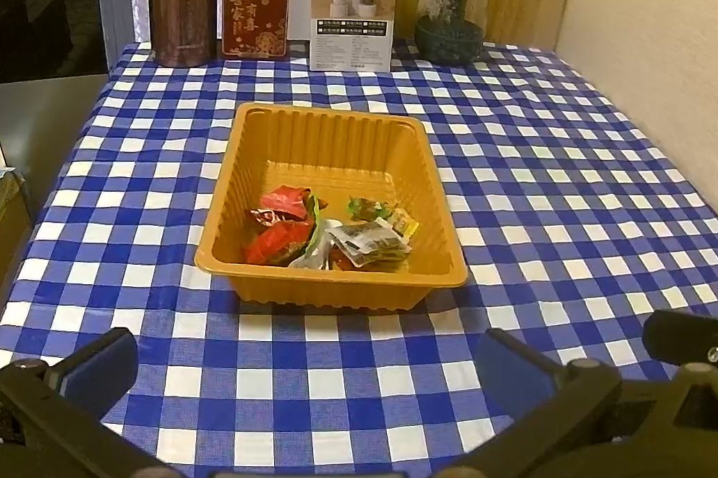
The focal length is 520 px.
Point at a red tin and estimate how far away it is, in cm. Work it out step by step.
Position in the image: (254, 10)
Edges: (222, 11), (287, 12)
Span in the image = √((287 − 222)² + (12 − 11)²) = 65 px
Physical span ≈ 10.4 cm
Distance = focal length × physical span ÷ span in the image = 520 × 10.4 ÷ 65 = 83.2 cm
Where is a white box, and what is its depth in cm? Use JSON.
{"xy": [354, 10], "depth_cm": 76.5}
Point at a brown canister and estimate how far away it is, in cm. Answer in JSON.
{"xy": [181, 3], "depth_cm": 75.5}
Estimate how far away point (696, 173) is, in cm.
61.3
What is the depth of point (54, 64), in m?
0.970
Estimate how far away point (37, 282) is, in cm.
43.8
